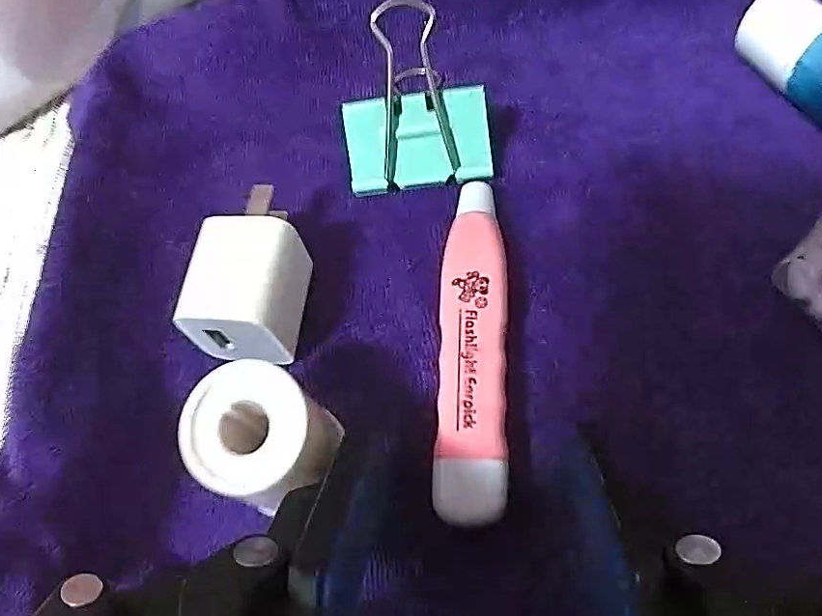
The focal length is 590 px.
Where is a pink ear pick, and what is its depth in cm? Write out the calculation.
Location: (475, 352)
Opposite edges: (439, 356), (506, 356)
Apparent span = 506 - 439 = 67 px
Physical span: about 1.5 cm
Depth = focal length * physical span / apparent span = 590 * 1.5 / 67 = 13.2 cm
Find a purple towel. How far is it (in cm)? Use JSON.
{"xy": [678, 82], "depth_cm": 18.9}
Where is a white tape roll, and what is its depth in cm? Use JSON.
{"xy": [248, 434], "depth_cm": 11.4}
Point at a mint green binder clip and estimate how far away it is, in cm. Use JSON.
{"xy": [422, 150], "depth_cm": 16.6}
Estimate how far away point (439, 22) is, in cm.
19.1
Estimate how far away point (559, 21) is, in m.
0.196
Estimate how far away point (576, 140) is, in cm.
17.8
